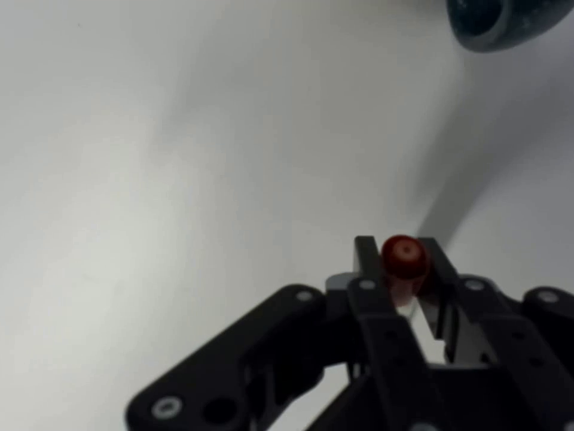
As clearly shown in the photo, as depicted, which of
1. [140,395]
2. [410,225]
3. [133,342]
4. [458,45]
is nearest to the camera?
[140,395]

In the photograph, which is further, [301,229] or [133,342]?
[133,342]

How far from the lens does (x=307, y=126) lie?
0.722 ft

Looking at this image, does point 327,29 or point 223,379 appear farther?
point 327,29

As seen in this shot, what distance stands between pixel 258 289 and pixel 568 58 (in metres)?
0.194

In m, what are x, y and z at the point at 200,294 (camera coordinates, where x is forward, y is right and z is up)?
(0.249, -0.048, -0.044)

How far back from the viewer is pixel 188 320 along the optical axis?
0.254 m

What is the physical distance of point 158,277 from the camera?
24.8 cm

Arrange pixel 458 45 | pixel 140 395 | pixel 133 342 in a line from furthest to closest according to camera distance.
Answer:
pixel 133 342, pixel 458 45, pixel 140 395

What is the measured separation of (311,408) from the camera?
260 mm

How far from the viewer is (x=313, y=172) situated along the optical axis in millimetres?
226

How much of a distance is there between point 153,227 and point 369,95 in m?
0.132

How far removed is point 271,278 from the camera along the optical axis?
243mm

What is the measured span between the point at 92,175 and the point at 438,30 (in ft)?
0.616

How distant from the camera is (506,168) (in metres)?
0.216

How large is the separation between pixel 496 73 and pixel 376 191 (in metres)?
0.080

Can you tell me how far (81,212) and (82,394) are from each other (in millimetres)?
114

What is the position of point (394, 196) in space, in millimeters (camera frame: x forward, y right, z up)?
(225, 56, 10)

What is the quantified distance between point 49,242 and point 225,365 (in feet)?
0.637

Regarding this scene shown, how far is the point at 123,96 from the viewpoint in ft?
0.736

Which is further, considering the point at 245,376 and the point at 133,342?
the point at 133,342

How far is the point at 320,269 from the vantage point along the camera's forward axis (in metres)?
0.239

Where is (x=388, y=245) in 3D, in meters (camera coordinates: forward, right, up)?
(0.156, 0.037, -0.011)
